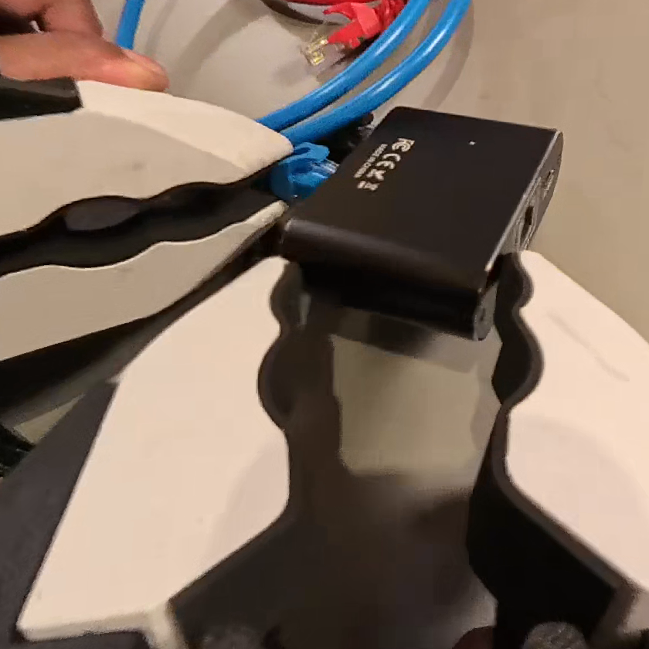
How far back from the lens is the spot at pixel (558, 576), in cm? Approximately 6.5 cm.
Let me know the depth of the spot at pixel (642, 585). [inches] Maybe 2.4 in.
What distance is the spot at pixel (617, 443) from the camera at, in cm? About 7.7 cm from the camera.
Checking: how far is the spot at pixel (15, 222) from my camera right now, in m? That's 0.154 m.
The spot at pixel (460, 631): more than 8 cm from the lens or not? Yes
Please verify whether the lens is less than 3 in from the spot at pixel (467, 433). No
